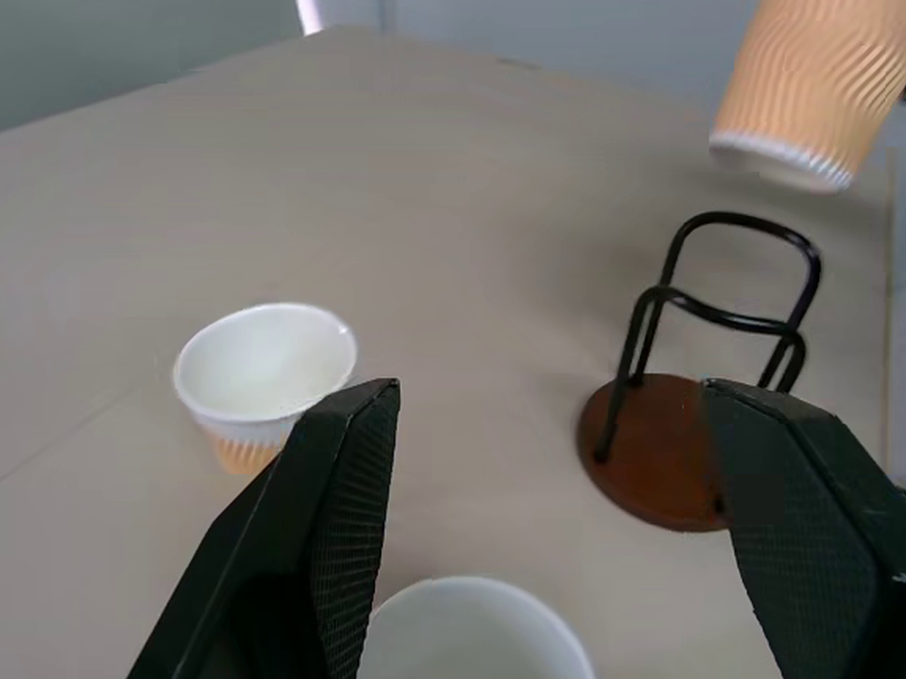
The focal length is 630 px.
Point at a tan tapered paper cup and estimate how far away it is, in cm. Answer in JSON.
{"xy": [837, 40], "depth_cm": 21.8}
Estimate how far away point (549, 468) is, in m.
0.316
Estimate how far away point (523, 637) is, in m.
0.187
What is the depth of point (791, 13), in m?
0.226
